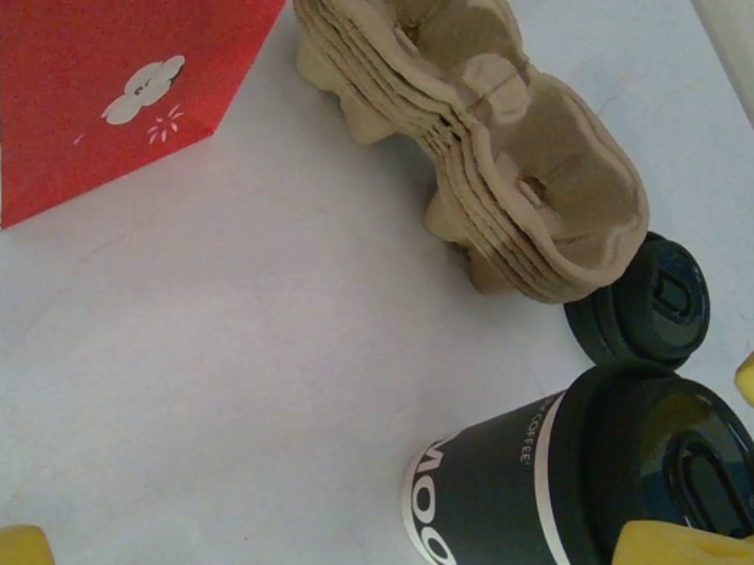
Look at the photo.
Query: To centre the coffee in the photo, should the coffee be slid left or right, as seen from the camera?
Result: left
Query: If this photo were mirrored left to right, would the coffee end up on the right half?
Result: no
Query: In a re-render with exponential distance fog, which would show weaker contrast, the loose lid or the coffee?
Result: the loose lid
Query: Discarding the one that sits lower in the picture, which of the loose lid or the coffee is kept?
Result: the loose lid
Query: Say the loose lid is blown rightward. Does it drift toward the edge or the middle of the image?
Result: the edge
